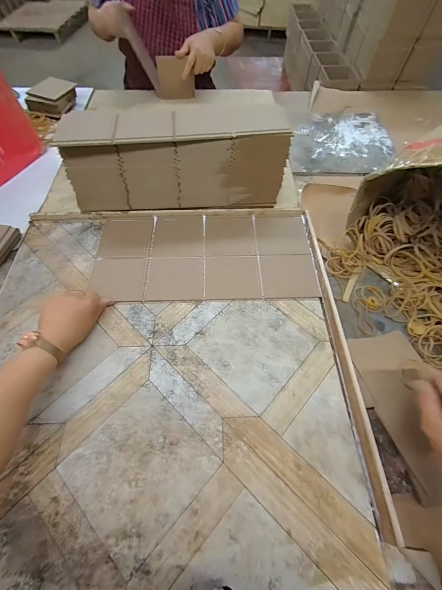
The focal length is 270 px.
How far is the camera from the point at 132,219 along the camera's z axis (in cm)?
59.5

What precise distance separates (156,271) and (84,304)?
15.1cm

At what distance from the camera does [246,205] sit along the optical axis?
60.7cm

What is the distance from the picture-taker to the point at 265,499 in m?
0.337

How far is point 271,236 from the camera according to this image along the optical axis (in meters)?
0.575

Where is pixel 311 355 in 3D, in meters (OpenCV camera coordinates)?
(0.148, 0.099, 0.437)

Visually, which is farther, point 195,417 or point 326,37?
point 326,37

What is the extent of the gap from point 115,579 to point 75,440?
0.162 m

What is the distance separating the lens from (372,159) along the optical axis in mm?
710

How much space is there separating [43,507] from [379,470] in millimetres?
425

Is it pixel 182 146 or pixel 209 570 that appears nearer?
pixel 209 570

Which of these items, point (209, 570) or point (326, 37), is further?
point (326, 37)

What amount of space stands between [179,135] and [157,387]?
0.446m

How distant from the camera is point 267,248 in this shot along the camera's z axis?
0.561 metres

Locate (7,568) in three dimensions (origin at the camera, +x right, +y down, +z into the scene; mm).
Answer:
(-243, 311, 305)

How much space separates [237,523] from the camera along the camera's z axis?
0.329 metres

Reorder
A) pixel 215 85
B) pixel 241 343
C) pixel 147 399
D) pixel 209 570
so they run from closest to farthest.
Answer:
pixel 209 570, pixel 147 399, pixel 241 343, pixel 215 85

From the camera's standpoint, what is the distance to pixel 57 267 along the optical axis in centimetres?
53.2

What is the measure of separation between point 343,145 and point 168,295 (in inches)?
25.67

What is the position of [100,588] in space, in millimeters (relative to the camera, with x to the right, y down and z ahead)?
(-136, 329, 300)

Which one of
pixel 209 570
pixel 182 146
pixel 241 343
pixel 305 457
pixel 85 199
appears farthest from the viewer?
pixel 85 199

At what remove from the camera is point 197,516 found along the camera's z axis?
0.330 metres

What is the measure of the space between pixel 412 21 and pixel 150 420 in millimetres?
1234
